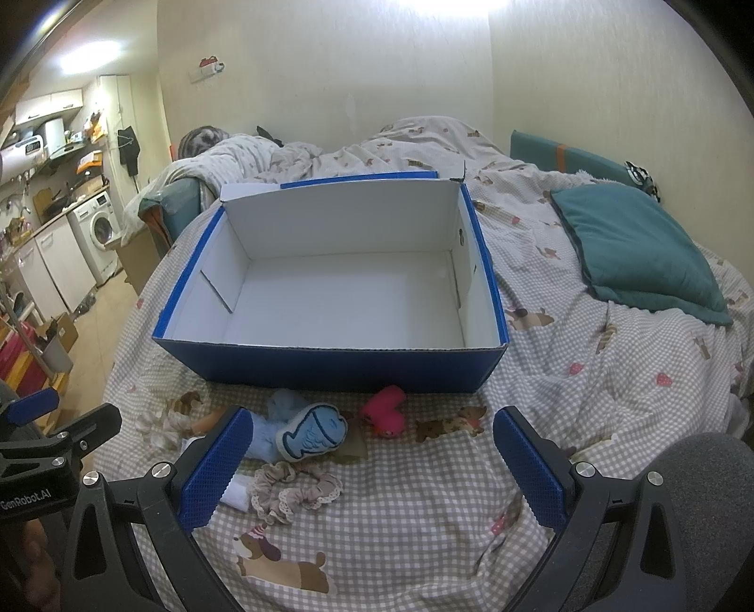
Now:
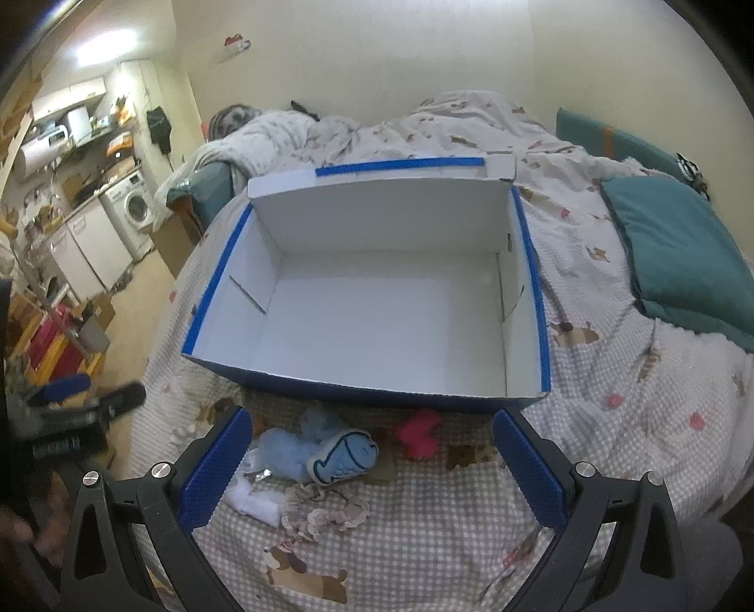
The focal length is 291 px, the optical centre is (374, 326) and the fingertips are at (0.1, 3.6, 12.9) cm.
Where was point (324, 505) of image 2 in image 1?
[295, 485]
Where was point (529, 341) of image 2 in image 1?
[486, 315]
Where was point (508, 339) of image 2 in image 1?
[464, 317]
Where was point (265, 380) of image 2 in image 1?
[233, 358]
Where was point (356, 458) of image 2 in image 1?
[325, 430]
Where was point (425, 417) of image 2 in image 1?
[390, 392]
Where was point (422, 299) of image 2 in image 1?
[382, 291]
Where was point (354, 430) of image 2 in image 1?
[322, 404]
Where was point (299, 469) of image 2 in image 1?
[268, 447]
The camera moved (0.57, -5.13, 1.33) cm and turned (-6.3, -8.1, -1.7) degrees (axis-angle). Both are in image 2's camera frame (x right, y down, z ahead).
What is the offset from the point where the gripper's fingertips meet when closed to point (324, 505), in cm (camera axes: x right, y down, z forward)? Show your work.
Same point in image 1: (295, 485)
Lens distortion: too large to triangulate
Depth by eye: about 22.5 cm
Right of the camera: about -4.5 cm
Down from the camera: about 16.2 cm
Offset = (right, down, depth) - fingertips = (-4.5, 16.2, 22.5) - (0.1, 3.6, 12.9) = (-4.6, 12.6, 9.6) cm
Between the fingers? no
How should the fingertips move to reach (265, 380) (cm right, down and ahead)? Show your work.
Same point in image 1: (233, 358)
Lens distortion: small
With the camera's turn undone = (233, 358) rotated by (6.3, 8.1, 1.7) degrees = (281, 322)
Shift in y = 322 - 380 = -58 px
Pixels from centre = 322 - 326 = -4 px
Depth = (focal length * move down - pixels from centre * move ahead) / shift = (291 * (-5.13) - (-4) * 1.33) / (-58) = (-1492.83 - (-5.32)) / (-58) = -1487.51 / (-58) = 25.6 cm
Right of the camera: about -10.2 cm
Down from the camera: about 5.1 cm
Offset = (right, down, depth) - fingertips = (-10.2, 5.1, 25.6) - (0.1, 3.6, 12.9) = (-10.3, 1.5, 12.7) cm
Between the fingers? no
